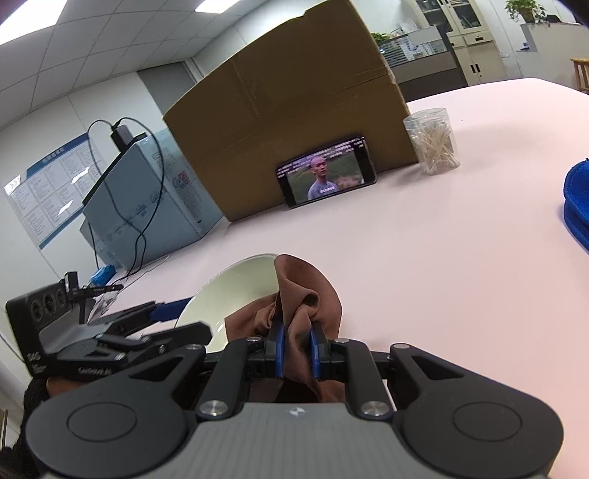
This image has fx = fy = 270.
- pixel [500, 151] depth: 11.5 inches
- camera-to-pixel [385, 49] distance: 70.6 inches
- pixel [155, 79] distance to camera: 120.0 inches
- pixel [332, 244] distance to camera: 12.8 inches
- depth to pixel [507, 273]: 6.4 inches
